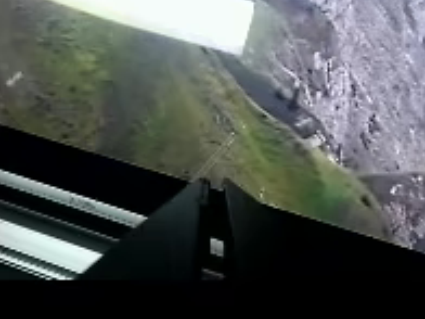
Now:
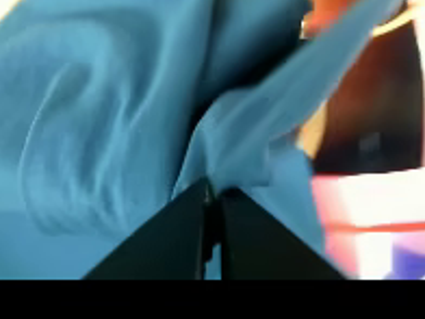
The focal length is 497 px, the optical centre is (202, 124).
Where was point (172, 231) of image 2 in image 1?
on the gripper
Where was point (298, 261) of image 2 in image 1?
on the gripper
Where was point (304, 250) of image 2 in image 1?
on the gripper
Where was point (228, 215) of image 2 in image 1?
on the gripper
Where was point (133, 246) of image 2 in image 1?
on the gripper
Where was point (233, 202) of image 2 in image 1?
on the gripper
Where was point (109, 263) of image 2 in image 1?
on the gripper
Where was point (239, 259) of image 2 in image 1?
on the gripper
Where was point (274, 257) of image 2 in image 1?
on the gripper
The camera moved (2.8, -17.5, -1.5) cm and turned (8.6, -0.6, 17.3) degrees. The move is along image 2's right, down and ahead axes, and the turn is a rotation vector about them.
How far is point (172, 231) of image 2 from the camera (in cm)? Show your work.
Same point in image 1: it moves with the camera, so can't triangulate
Depth ≈ 12.0 cm
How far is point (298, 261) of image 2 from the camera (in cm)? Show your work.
Same point in image 1: it moves with the camera, so can't triangulate
Depth ≈ 10.7 cm
